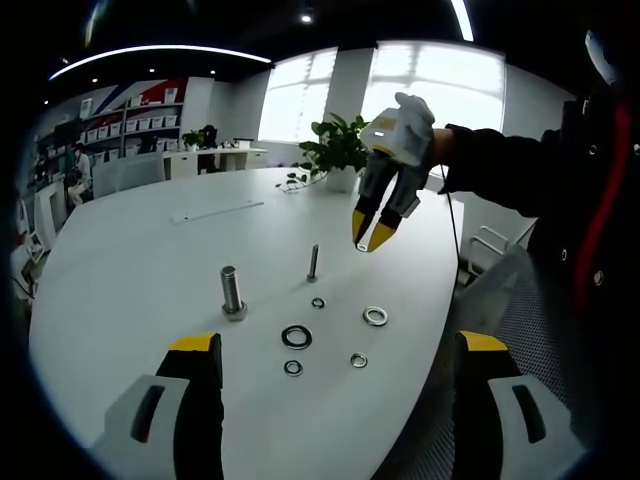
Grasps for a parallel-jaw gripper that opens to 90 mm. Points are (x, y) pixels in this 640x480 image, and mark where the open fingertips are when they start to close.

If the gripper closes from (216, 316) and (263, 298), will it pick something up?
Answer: No

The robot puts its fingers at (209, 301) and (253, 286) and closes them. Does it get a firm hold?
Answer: Yes

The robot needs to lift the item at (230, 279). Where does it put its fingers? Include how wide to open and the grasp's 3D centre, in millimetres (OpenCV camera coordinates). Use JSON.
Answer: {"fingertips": [[216, 282], [247, 301]], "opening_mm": 53, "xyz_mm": [-116, 56, 224]}

